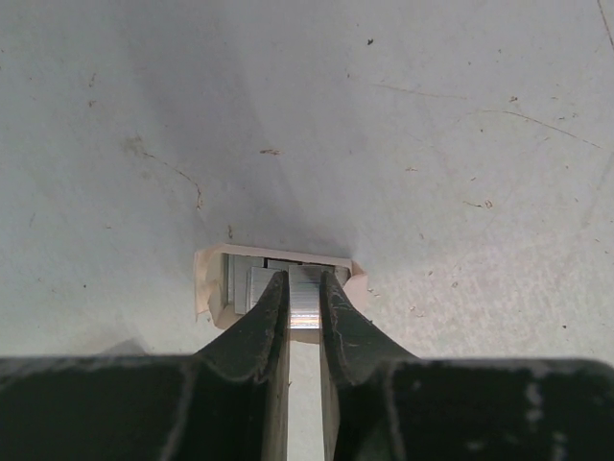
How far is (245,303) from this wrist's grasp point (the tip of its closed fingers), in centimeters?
3.6

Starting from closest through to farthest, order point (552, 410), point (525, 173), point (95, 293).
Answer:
point (552, 410), point (525, 173), point (95, 293)

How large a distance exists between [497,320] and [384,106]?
0.095 m

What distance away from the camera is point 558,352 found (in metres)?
0.163

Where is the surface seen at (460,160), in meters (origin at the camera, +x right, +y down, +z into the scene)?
(0.056, -0.025, 0.149)

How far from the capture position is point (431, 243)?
0.159 metres

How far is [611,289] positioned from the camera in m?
0.153

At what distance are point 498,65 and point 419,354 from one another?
115 mm

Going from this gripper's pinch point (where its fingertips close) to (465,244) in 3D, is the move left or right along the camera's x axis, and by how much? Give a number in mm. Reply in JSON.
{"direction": "right", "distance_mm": 61}

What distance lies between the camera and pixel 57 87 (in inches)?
6.57

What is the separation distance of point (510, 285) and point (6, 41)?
222 mm

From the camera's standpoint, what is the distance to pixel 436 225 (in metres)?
0.157

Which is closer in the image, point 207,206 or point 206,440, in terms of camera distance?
point 206,440

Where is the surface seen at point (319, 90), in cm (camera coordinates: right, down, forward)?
(0.5, -5.1, 15.1)

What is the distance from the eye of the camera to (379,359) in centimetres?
7.4

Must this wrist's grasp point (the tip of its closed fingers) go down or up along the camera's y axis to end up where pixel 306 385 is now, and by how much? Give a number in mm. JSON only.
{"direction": "down", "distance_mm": 52}

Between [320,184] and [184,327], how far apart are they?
0.091 metres

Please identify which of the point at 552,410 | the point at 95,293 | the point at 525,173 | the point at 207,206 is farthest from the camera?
the point at 95,293

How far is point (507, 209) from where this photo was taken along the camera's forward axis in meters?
0.151

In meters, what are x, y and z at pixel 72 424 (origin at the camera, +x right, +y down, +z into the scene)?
(-0.018, 0.014, 0.031)

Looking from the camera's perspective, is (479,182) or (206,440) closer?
(206,440)

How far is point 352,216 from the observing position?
0.530ft

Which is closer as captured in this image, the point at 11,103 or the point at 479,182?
the point at 479,182

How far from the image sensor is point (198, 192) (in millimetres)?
169

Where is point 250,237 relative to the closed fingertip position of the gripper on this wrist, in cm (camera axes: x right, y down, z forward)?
(-2.3, -1.5, 2.1)

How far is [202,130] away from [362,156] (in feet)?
0.206

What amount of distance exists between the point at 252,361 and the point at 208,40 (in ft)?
0.413
